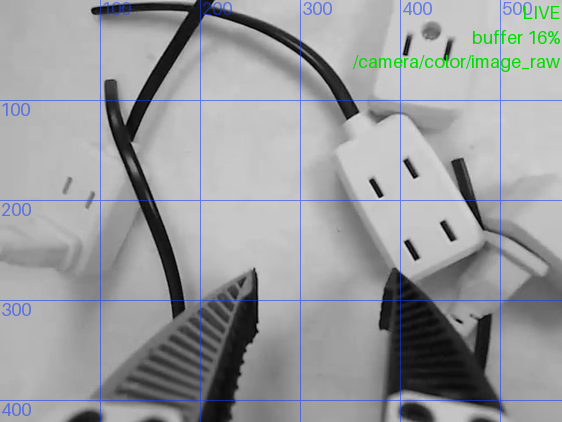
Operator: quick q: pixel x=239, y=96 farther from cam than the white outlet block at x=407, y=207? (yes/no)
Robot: Yes.
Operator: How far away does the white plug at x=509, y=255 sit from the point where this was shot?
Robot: Approx. 121mm.
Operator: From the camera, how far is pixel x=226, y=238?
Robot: Approx. 172mm.
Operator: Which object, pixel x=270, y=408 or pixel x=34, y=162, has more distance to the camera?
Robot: Pixel x=34, y=162.
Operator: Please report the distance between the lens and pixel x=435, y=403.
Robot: Approx. 76mm.
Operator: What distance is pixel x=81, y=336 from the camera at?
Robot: Approx. 186mm.
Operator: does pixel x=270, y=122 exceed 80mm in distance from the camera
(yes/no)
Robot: Yes.
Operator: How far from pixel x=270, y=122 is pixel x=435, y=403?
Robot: Approx. 123mm.
